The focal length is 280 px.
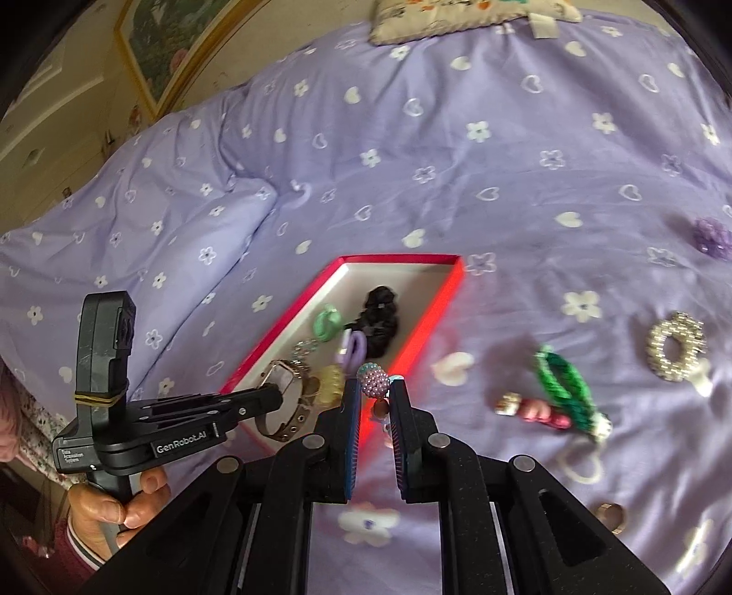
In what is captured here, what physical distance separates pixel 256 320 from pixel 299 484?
0.447 metres

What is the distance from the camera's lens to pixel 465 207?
0.414 metres

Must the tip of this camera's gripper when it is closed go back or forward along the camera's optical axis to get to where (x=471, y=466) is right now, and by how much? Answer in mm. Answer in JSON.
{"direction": "back", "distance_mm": 66}

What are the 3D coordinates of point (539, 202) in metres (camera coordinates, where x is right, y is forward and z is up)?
(0.248, 0.339, 0.165)

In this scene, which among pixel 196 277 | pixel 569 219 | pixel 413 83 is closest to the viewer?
pixel 569 219

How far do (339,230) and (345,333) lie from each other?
0.317 m

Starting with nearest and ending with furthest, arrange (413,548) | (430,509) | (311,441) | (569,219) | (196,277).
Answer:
(311,441), (413,548), (430,509), (569,219), (196,277)

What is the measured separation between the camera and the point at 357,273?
440mm

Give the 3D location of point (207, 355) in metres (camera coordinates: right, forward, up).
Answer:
(-0.302, 0.451, -0.076)

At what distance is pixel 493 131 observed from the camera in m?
0.396

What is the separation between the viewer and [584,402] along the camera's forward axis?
0.153 m

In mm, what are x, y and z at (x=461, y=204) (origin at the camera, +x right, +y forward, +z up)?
(148, 422, 180)

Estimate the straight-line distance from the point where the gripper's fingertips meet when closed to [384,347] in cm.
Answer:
16.5

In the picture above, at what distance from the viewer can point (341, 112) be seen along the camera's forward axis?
1.637 ft

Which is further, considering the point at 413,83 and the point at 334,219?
the point at 334,219

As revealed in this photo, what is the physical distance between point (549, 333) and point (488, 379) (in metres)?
0.073

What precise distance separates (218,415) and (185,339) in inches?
19.24

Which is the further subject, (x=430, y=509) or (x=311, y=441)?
(x=430, y=509)

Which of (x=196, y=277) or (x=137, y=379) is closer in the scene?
(x=137, y=379)

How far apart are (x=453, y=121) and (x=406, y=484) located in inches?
22.02

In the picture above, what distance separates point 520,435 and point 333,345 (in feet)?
0.776

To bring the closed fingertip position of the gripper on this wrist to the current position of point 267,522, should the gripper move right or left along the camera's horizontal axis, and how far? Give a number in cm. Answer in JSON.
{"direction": "left", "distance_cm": 2.3}

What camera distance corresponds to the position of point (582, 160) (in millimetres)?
321

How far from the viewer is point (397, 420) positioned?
9.1cm

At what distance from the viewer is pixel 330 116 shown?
0.515 metres

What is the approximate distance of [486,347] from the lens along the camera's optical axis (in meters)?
0.245

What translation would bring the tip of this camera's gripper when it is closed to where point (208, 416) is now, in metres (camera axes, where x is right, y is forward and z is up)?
(-0.098, 0.011, -0.025)
